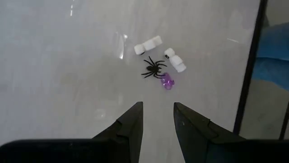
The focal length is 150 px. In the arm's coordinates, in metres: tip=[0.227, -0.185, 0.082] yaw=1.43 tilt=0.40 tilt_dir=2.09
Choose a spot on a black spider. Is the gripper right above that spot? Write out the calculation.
Black spider: at (154, 68)
Spot straight below the gripper: (133, 91)
Error right in the image ≈ 0.028 m
Error up in the image ≈ 0.030 m
Image right, in the arm's axes = (cos(yaw), sin(yaw)) = (cos(1.43), sin(1.43)) = (0.140, 0.990)
Image up, in the arm's axes = (-sin(yaw), cos(yaw)) = (-0.990, 0.140)
Move = error right * image right + error up * image up = 0.028 * (0.140, 0.990) + 0.030 * (-0.990, 0.140) = (-0.026, 0.032) m
New position = tip + move = (0.227, -0.185) + (-0.026, 0.032) = (0.201, -0.153) m
Length of the move = sqrt((-0.026)^2 + 0.032^2) = 0.041 m
Lined up (within 0.02 m)? 0.041 >= 0.02, so no
